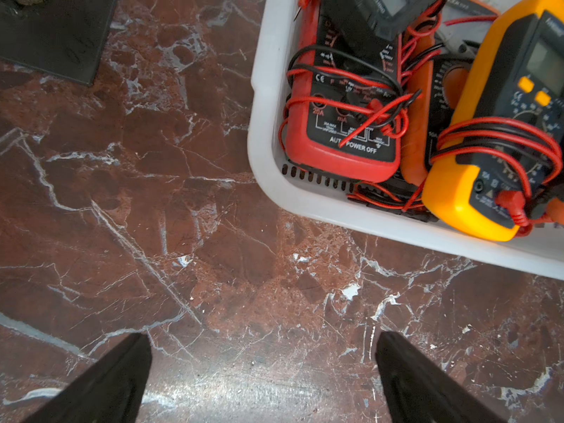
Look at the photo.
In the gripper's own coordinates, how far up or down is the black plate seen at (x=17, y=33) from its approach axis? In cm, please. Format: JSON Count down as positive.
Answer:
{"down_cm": -12.2}
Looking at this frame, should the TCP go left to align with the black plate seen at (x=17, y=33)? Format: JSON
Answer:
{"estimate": true}
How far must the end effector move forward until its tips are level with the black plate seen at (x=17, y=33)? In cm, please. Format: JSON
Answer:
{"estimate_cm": 17.9}
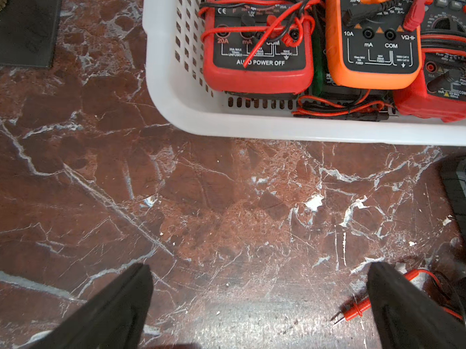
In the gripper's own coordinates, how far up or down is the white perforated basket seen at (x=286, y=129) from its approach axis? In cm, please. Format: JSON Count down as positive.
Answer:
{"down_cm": -3.2}
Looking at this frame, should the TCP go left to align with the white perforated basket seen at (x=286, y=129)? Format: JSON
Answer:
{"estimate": false}
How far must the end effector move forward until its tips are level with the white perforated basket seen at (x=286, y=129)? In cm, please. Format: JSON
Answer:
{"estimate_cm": 7.1}
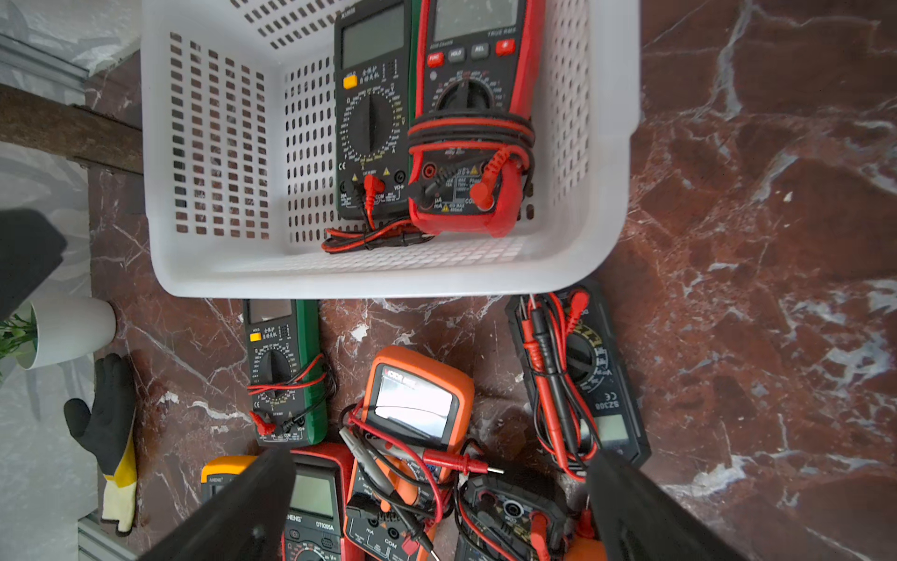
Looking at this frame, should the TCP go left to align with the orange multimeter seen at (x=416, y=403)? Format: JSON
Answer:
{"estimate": true}
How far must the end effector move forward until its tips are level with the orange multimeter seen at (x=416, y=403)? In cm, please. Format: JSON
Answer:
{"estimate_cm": 10.8}
